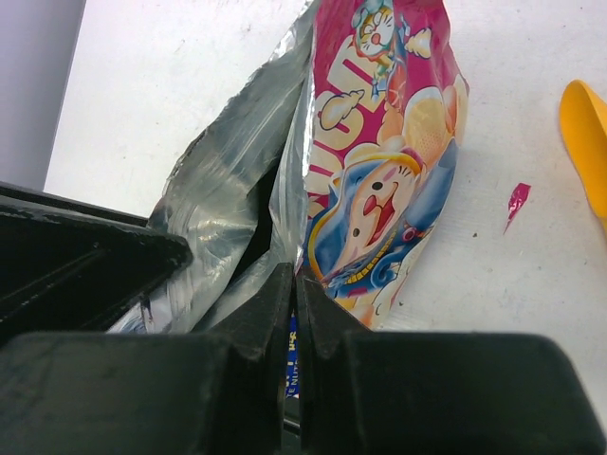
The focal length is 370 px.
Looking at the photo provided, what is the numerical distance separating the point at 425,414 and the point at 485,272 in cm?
38.8

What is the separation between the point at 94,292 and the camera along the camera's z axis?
127 millimetres

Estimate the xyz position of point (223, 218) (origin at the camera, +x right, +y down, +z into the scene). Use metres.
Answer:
(-0.033, -0.003, 0.159)

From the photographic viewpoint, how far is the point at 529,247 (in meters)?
0.363

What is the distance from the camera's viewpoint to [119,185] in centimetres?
52.7

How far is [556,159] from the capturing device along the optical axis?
0.360m

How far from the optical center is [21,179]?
57.9 centimetres

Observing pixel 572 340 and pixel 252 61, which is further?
pixel 252 61

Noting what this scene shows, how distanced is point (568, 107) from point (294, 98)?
316 millimetres

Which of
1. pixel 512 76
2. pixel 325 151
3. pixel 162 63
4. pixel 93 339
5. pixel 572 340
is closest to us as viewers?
pixel 93 339

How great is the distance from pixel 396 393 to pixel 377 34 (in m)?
0.147

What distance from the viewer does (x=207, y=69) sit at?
0.493m

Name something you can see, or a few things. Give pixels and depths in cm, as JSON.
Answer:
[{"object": "small pink scrap", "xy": [517, 199], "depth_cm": 36.9}, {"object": "yellow scoop", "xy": [588, 133], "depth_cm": 31.8}]

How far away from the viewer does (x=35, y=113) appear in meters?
0.578

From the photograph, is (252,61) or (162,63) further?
(162,63)

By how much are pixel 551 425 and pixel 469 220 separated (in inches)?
15.16

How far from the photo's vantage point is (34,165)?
0.594 meters

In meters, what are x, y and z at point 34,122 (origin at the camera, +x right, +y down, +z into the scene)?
(-0.419, -0.162, 0.579)
